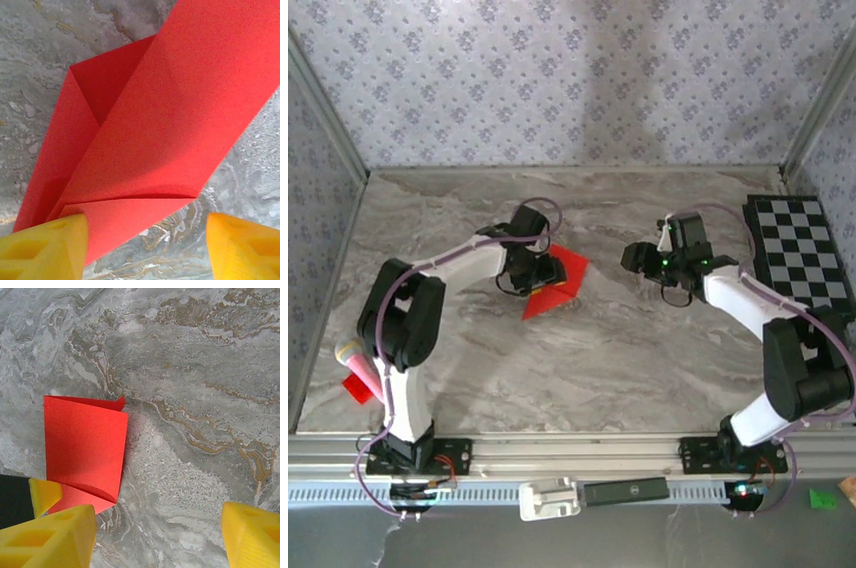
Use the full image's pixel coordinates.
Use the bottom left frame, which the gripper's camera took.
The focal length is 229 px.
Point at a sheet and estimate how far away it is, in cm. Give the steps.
Location: (86, 448)
Endpoints: (46, 454), (124, 455)
Apparent span = √((124 - 46)² + (455 - 454)²) = 78 px
Actual span ≈ 8.2 cm
Depth = focal length × actual span / apparent span = 229 × 8.2 / 78 = 24.1 cm
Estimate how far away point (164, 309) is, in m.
0.232
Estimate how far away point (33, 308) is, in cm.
40.7
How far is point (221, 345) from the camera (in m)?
0.192
